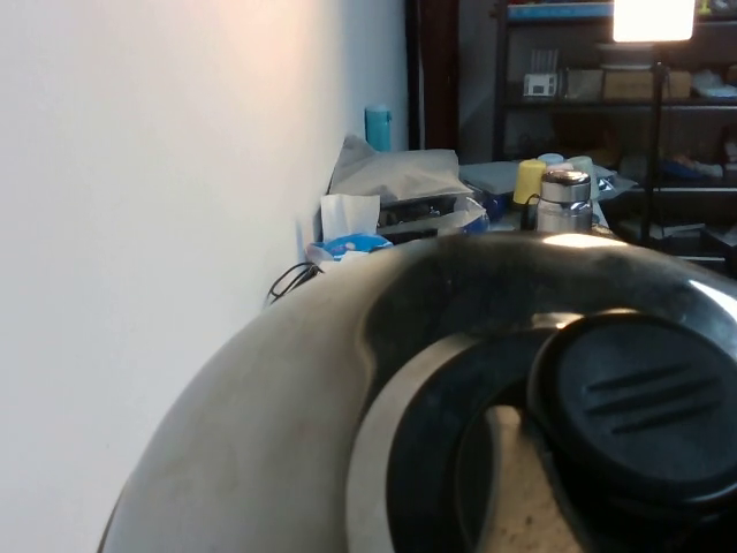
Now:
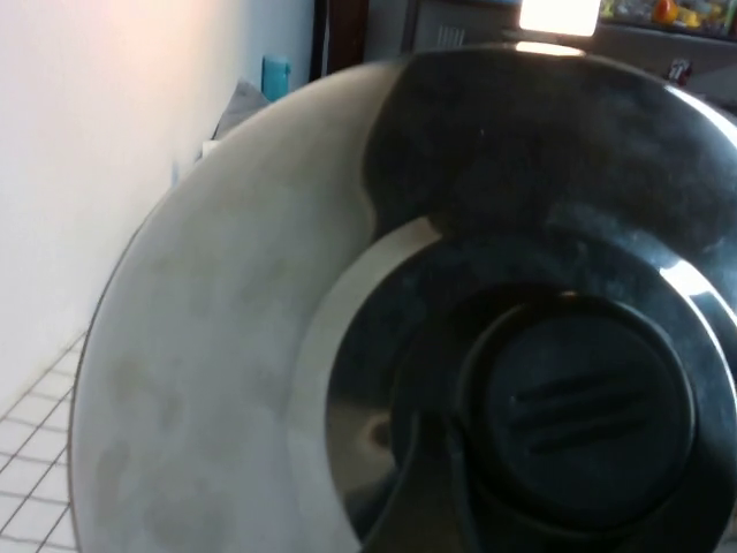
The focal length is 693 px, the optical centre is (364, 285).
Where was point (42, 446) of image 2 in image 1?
hidden
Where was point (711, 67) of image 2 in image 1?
out of view
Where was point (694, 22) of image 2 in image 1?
out of view
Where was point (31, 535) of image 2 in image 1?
out of view
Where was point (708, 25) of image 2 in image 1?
out of view
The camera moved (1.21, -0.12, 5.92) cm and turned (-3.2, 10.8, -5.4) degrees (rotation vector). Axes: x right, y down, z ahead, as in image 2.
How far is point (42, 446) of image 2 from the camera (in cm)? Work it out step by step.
In image 1: hidden, so can't triangulate
Depth by eye ≈ 73.6 cm
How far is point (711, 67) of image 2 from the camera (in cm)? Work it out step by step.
In image 1: out of view, so can't triangulate
Depth by eye ≈ 241.7 cm
